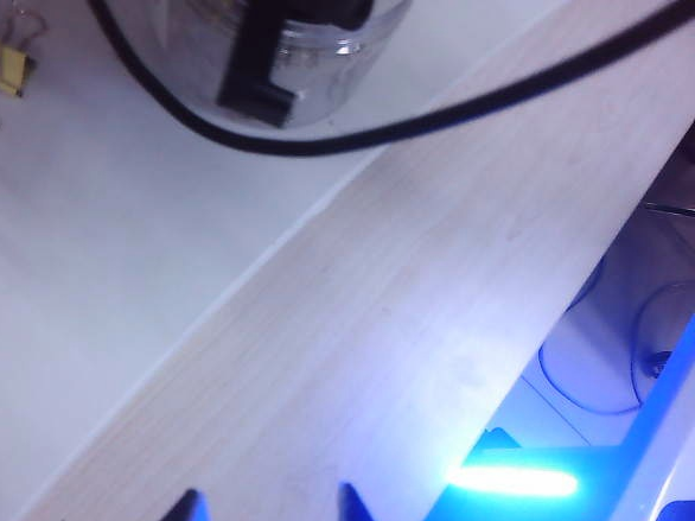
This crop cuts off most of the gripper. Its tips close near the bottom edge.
The along-axis distance from the fingertips to the yellow clip works out to 150 millimeters.
In the wrist camera view, aligning the jaws with the yellow clip takes a move of 113 millimeters left and 54 millimeters up.
